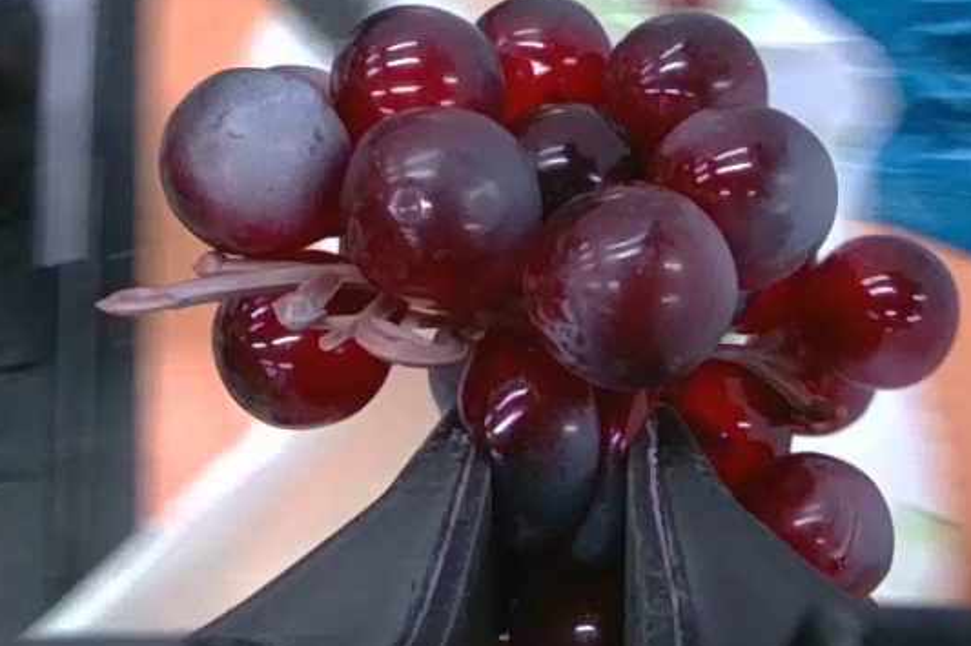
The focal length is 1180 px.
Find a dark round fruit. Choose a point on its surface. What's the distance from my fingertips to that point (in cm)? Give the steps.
Where the fingertips would meet: at (551, 425), depth ≈ 14.9 cm
Dark round fruit: at (252, 141), depth ≈ 12.5 cm
Ahead = object depth − fingertip depth = 12.5 − 14.9 = -2.4 cm
Right of the fingertips ≈ -3.2 cm
Down from the fingertips ≈ -3.3 cm
Distance = √(ahead² + right² + down²) = √((-2.4)² + (-3.2)² + (-3.3)²) = 5.2 cm
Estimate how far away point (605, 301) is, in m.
0.11
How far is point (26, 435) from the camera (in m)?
0.53
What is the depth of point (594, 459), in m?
0.12
